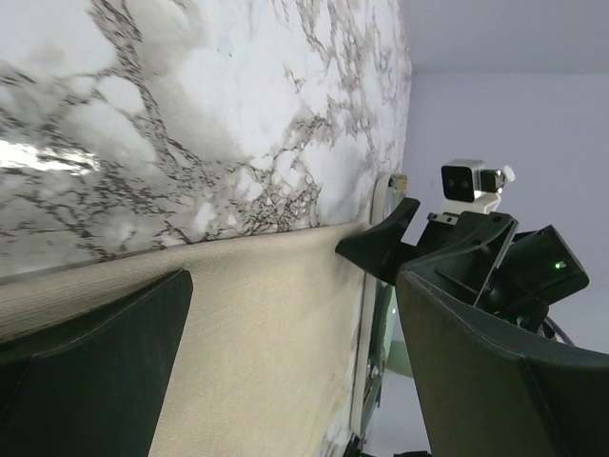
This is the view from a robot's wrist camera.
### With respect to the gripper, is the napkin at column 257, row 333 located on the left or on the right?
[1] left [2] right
1

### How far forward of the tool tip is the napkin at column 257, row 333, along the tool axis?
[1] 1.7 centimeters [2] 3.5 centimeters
1

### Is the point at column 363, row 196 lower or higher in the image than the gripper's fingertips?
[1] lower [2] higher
2

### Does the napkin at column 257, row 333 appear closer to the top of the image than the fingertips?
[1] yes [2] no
2

